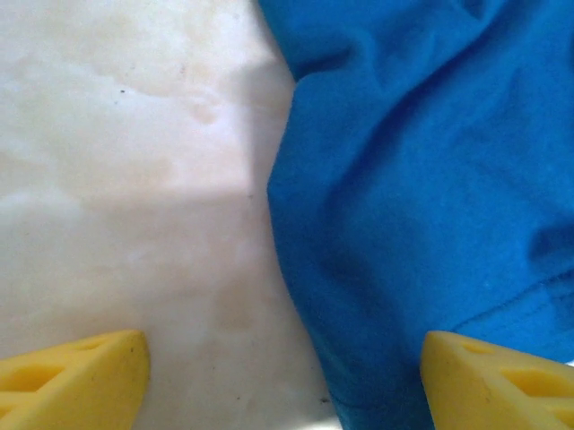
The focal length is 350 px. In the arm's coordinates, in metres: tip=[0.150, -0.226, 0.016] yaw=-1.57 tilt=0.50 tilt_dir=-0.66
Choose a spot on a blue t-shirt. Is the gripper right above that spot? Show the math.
Blue t-shirt: at (421, 183)
Where the gripper would land: (276, 336)
Offset right in the image ≈ 0.042 m
Offset up in the image ≈ 0.044 m
Image right, in the arm's axes = (cos(yaw), sin(yaw)) = (cos(-1.57), sin(-1.57)) = (0.001, -1.000)
Image up, in the arm's axes = (-sin(yaw), cos(yaw)) = (1.000, 0.001)
Move = offset right × image right + offset up × image up = 0.042 × (0.001, -1.000) + 0.044 × (1.000, 0.001) = (0.044, -0.042) m
New position = tip + move = (0.150, -0.226) + (0.044, -0.042) = (0.194, -0.268) m
Length of the move = √(0.044² + (-0.042)²) = 0.061 m
Lined up (within 0.02 m)? 0.061 ≥ 0.02, so no
